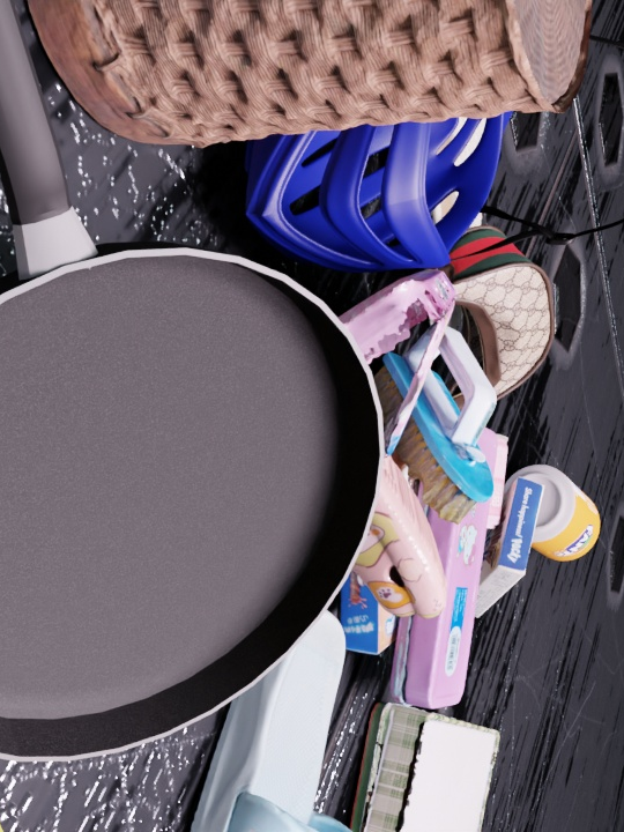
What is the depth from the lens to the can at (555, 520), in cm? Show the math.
Edge pixels: (535, 464), (575, 560)
Real size parallel to the image plane ≈ 10.8 cm
Size in pixels = √((575 − 535)² + (560 − 464)²) = 104 px
Focal length ≈ 1060 px
Distance = focal length × real size / size in pixels = 1060 × 10.8 / 104 = 110.1 cm
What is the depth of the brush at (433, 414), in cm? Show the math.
Edge pixels: (425, 333), (457, 521)
Real size parallel to the image plane ≈ 13.1 cm
Size in pixels = √((457 − 425)² + (521 − 333)²) = 191 px
Distance = focal length × real size / size in pixels = 1060 × 13.1 / 191 = 72.7 cm
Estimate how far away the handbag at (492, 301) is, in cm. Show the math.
Edge pixels: (473, 226), (533, 373)
Real size parallel to the image plane ≈ 12.3 cm
Size in pixels = √((533 − 473)² + (373 − 226)²) = 159 px
Distance = focal length × real size / size in pixels = 1060 × 12.3 / 159 = 82.0 cm
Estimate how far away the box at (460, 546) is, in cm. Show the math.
Edge pixels: (485, 429), (430, 709)
Real size parallel to the image plane ≈ 21.4 cm
Size in pixels = √((485 − 430)² + (709 − 429)²) = 285 px
Distance = focal length × real size / size in pixels = 1060 × 21.4 / 285 = 79.6 cm
